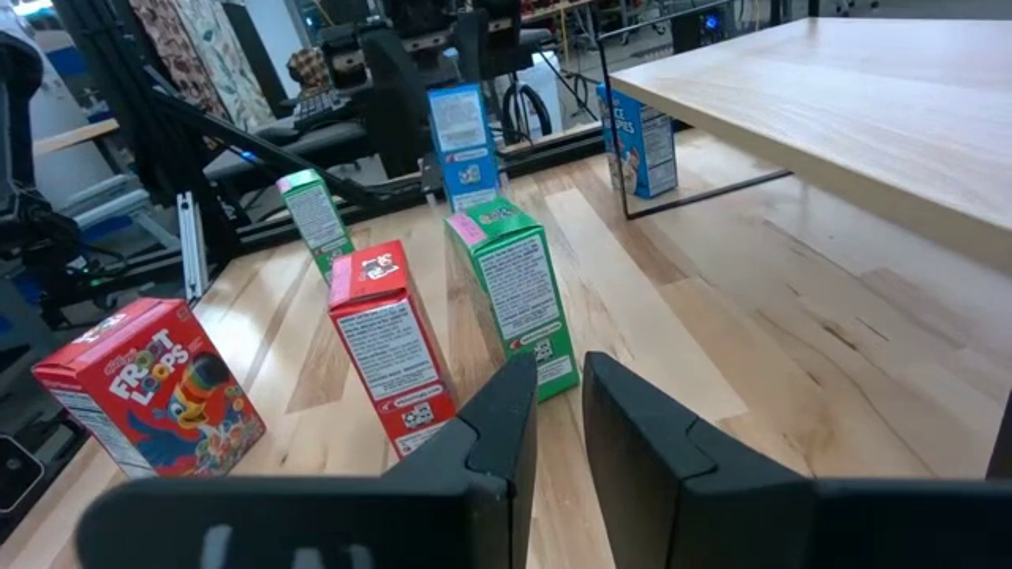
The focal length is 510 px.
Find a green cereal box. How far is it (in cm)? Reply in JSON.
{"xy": [304, 187], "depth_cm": 50.9}
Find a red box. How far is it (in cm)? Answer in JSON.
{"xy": [138, 378], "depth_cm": 30.1}
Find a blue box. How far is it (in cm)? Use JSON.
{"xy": [649, 171], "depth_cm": 56.4}
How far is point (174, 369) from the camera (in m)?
0.322
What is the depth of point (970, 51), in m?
0.276
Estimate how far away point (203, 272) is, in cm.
70.4
